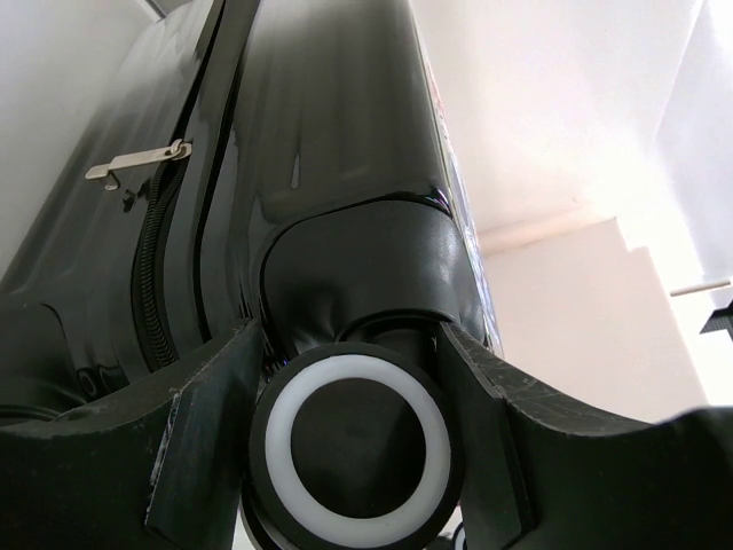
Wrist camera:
[request] Does point [477, 97] appear deeper in the image than point [639, 267]?
[reply] No
[request] Does point [422, 272] appear deeper in the image than point [534, 31]?
[reply] No
[request] Does point [536, 364] appear deeper in the image than point [480, 156]?
[reply] Yes
